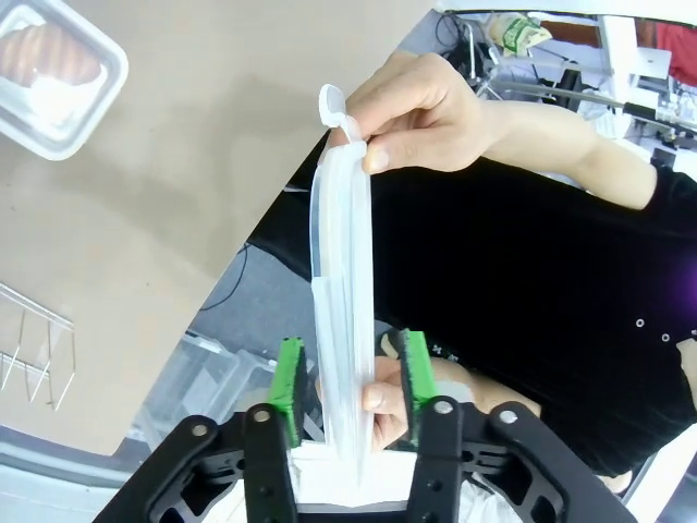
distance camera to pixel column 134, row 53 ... 35.9 cm.
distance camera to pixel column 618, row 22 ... 142.5 cm.
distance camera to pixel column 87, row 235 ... 40.5 cm.
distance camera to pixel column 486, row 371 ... 47.0 cm.
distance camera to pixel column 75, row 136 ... 32.0 cm.
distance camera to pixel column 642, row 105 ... 138.4 cm.
